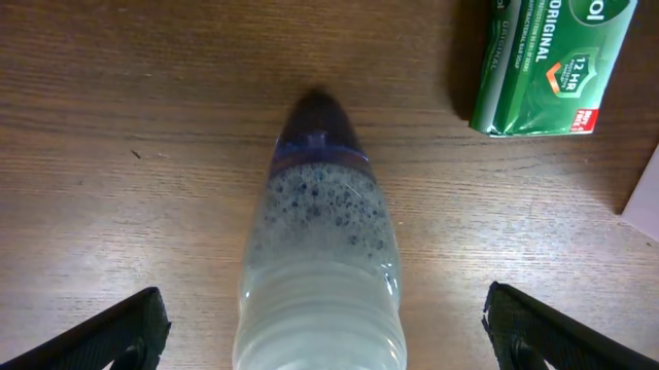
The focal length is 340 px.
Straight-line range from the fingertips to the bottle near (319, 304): 0.9 in.
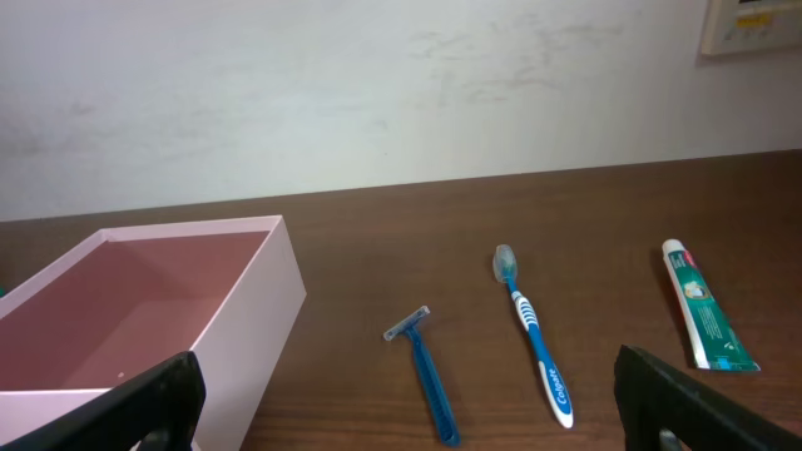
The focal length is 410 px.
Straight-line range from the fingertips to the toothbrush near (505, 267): 12.1 in.
